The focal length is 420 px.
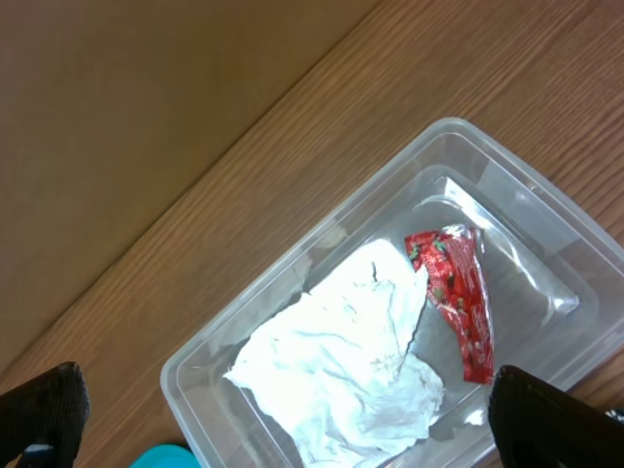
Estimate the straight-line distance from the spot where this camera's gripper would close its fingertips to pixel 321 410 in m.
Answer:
0.31

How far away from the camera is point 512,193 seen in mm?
333

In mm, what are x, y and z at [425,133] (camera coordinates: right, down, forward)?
(85, -76, 322)

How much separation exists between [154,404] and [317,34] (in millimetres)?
437

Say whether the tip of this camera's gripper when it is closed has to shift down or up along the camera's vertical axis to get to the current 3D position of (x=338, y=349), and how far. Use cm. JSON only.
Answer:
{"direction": "down", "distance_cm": 7.2}

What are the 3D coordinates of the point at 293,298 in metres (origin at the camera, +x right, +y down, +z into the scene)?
(-0.019, 0.065, 0.425)

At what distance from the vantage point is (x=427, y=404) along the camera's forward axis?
1.181 feet

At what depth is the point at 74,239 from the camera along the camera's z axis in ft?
1.39

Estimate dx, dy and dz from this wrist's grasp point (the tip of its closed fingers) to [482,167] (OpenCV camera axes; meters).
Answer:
(0.140, -0.087, 0.244)

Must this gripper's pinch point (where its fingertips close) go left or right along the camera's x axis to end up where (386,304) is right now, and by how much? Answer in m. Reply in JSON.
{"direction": "right", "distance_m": 0.071}

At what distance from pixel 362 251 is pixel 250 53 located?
0.720ft

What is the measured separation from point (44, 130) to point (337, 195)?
269 millimetres

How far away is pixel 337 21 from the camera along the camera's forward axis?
0.45m

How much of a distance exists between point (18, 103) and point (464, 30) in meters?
0.42

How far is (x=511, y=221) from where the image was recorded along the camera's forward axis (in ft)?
1.24

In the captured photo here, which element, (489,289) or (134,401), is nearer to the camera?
(489,289)

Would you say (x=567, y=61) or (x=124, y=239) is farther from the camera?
(x=124, y=239)

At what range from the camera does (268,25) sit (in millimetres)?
390

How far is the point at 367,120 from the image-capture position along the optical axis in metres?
0.45

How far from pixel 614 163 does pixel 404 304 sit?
0.722 feet

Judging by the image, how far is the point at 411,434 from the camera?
35.8 centimetres

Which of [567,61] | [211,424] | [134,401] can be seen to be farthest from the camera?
[134,401]

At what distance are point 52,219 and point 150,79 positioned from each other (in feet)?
0.53

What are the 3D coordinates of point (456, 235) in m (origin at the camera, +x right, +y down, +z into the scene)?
(0.126, 0.002, 0.378)

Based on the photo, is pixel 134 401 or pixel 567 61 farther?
pixel 134 401

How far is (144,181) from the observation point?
430 millimetres

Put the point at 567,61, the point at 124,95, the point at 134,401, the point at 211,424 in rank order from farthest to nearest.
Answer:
the point at 134,401
the point at 567,61
the point at 211,424
the point at 124,95
